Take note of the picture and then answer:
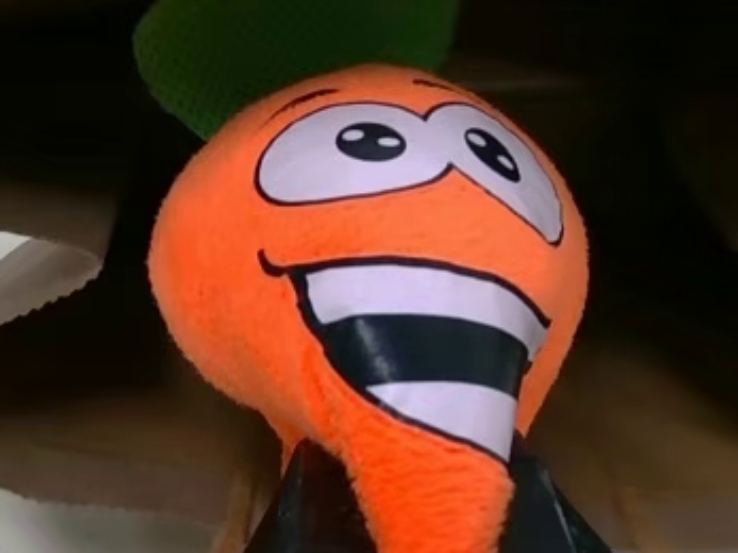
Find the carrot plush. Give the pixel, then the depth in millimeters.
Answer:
(373, 288), 79 millimeters

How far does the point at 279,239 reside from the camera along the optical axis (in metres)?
0.09

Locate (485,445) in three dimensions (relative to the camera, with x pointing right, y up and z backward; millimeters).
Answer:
(10, -14, -70)

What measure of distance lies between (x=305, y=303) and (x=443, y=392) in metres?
0.02

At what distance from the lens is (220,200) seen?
10.0 centimetres

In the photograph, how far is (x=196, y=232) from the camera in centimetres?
10.1

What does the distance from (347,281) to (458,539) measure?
27mm

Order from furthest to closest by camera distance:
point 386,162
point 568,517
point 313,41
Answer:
point 313,41 > point 386,162 > point 568,517

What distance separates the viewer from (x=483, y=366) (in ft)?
0.25

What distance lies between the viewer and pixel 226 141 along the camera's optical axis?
111 mm

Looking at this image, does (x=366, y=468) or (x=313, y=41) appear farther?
(x=313, y=41)

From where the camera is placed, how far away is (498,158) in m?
0.10

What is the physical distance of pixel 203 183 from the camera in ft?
0.35

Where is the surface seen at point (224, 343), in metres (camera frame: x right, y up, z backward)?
(-0.016, -0.008, -0.094)

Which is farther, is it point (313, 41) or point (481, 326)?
point (313, 41)

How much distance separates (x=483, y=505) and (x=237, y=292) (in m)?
0.04

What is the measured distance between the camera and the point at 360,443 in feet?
0.23
